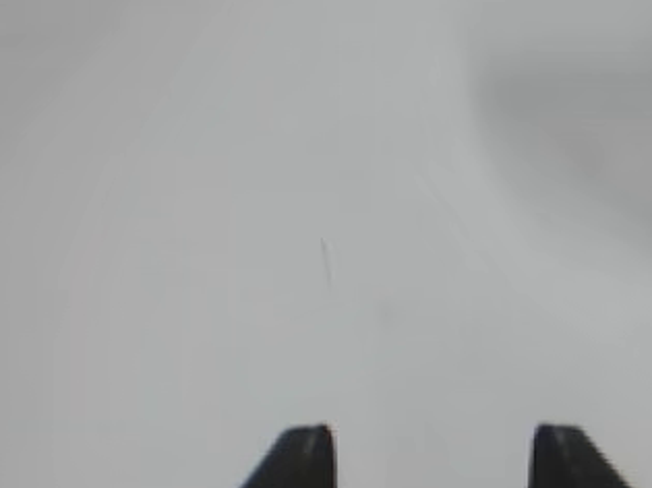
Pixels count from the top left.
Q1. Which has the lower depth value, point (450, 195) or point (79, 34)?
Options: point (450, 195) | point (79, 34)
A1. point (450, 195)

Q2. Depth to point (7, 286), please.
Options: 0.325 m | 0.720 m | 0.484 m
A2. 0.484 m

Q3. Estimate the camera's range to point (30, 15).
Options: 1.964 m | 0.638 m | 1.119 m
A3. 0.638 m

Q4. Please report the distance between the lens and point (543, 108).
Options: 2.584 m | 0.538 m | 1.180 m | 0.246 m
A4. 0.538 m

